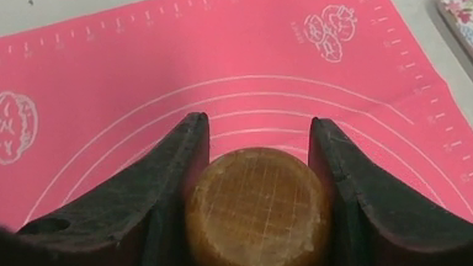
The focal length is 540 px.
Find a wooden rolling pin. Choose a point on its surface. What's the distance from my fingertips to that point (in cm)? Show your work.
Where the fingertips would meet: pixel (258, 130), depth ~ 14.9 cm
Wooden rolling pin: pixel (256, 203), depth ~ 9.4 cm
Ahead = object depth - fingertip depth = 9.4 - 14.9 = -5.5 cm
Right of the fingertips ~ 0.1 cm
Down from the fingertips ~ 0.6 cm
Distance = sqrt(ahead**2 + right**2 + down**2) = sqrt((-5.5)**2 + 0.1**2 + 0.6**2) = 5.5 cm
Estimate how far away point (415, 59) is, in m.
0.34
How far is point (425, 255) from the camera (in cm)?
4.8
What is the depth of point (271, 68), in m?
0.34
